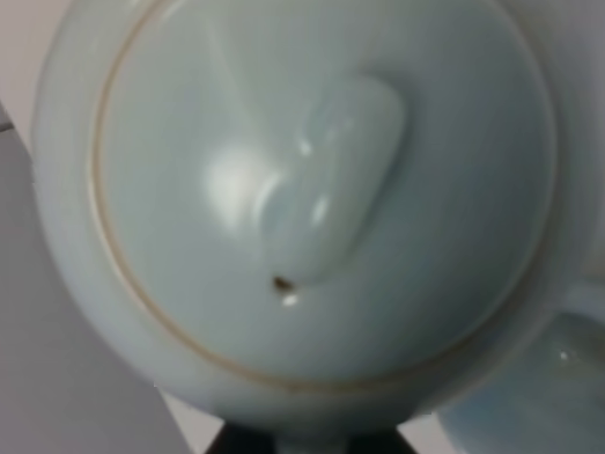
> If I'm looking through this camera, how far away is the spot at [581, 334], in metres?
0.192 metres
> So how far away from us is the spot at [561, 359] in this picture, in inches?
7.8 inches
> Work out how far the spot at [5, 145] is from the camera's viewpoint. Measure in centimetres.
48.3 centimetres
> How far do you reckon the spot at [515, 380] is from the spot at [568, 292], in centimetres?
3.6 centimetres
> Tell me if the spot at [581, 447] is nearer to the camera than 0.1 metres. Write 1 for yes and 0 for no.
0
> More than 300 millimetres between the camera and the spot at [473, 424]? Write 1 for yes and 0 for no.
0
